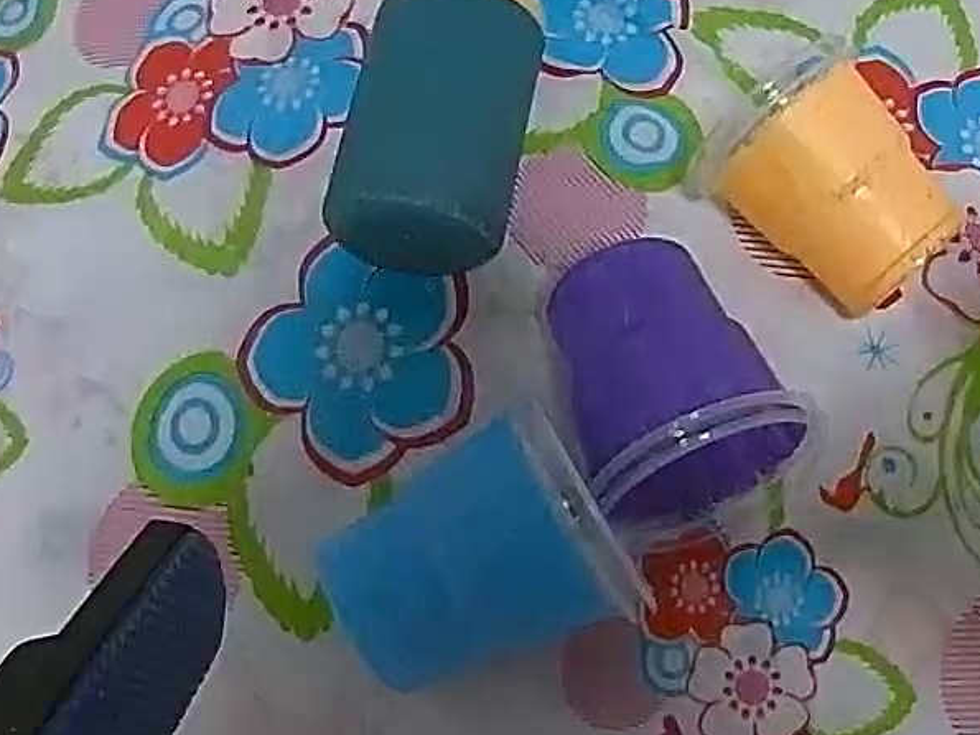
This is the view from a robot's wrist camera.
Input: Moving your eyes upward from the bottom of the picture, which do you hit first: the orange cup located at (839, 190) or the light blue cup located at (460, 577)?
Output: the light blue cup
Input: If a waterline drawn on the image rose steadily from its bottom edge, which of the dark teal cup located at (435, 124) or the purple cup located at (674, 379) would it reach last?
Output: the dark teal cup
Input: Suppose the dark teal cup located at (435, 124) stays put and the purple cup located at (674, 379) is blown toward it. Would the purple cup located at (674, 379) drift to the right in the photo?
Output: no
Input: To approach the dark teal cup located at (435, 124) from the side away from the orange cup located at (839, 190), do I come in from the left or right, in the camera view?
Output: left
Input: Swiping on a touchscreen showing this image from the purple cup located at (674, 379) straight over to the orange cup located at (839, 190), would the swipe go right or left?
Output: right
